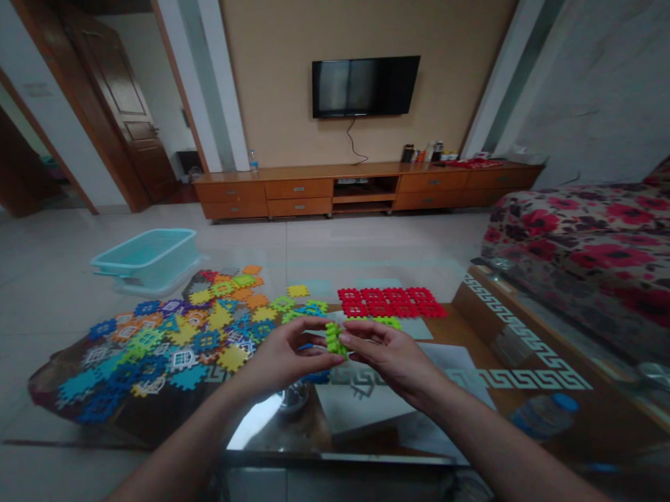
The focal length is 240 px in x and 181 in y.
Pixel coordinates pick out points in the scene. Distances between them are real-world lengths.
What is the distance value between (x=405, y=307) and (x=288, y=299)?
270 mm

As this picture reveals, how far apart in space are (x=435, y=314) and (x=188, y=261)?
0.679 m

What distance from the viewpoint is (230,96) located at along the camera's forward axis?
1527mm

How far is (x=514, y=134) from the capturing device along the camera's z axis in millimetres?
2022

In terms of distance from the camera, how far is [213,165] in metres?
1.871

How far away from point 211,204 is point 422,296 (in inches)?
69.04

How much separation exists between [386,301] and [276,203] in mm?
1519

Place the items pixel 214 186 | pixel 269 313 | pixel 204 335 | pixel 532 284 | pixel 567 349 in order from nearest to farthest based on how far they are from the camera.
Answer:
1. pixel 204 335
2. pixel 269 313
3. pixel 567 349
4. pixel 532 284
5. pixel 214 186

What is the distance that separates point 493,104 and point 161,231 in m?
2.461

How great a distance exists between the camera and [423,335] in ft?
1.802

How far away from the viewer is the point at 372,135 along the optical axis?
196.8 centimetres

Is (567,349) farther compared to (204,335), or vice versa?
(567,349)

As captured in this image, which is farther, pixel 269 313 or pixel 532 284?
pixel 532 284

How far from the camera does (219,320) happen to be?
0.521 m

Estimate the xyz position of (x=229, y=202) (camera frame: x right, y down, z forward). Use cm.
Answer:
(-82.3, -49.9, 175.5)

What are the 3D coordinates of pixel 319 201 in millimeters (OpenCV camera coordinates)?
(-127, -522, 1907)

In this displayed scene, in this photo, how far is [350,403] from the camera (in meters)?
0.582

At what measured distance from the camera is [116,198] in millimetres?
2111

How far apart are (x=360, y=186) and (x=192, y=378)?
2238 millimetres

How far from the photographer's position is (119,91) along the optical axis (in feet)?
5.720

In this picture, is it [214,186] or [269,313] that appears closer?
[269,313]

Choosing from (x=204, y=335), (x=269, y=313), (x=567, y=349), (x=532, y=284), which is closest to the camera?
(x=204, y=335)

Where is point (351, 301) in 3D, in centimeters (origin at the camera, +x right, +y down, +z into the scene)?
(3.4, 15.7, 60.5)
